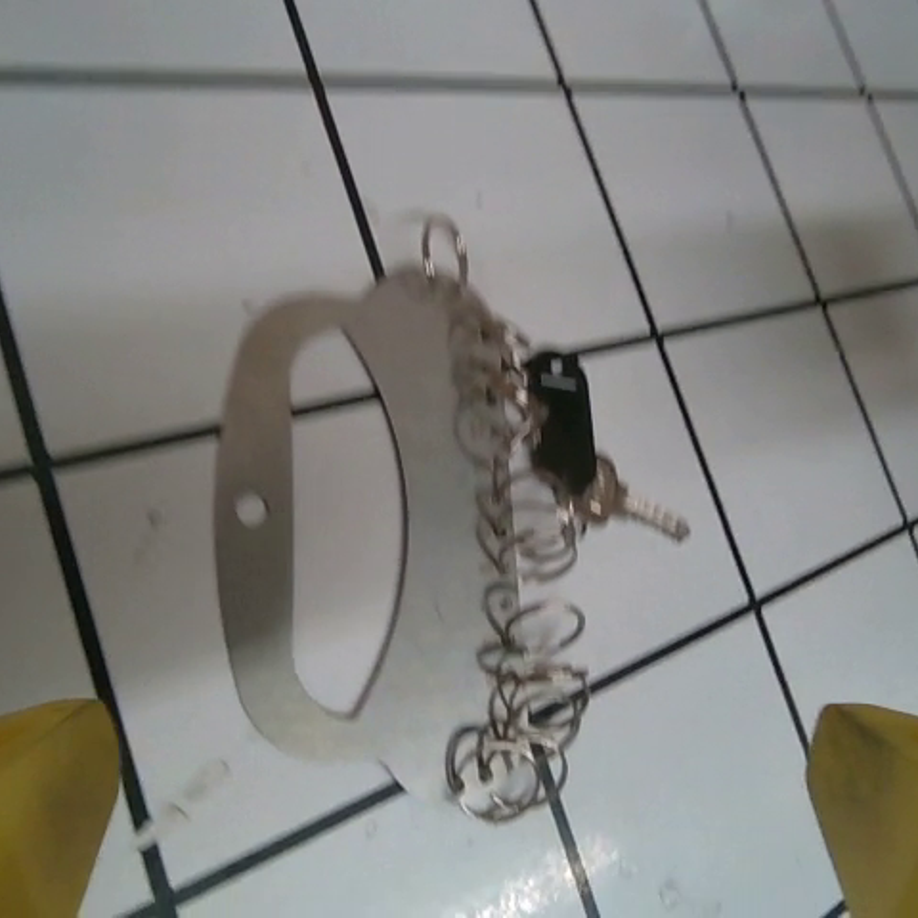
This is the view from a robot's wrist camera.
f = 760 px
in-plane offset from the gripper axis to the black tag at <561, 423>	right: 1.3 inches, then down: 0.9 inches
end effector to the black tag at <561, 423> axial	5.9 inches
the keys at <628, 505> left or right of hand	right
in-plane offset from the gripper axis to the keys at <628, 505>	right: 2.2 inches, then down: 1.9 inches
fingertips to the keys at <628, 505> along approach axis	5.7 inches
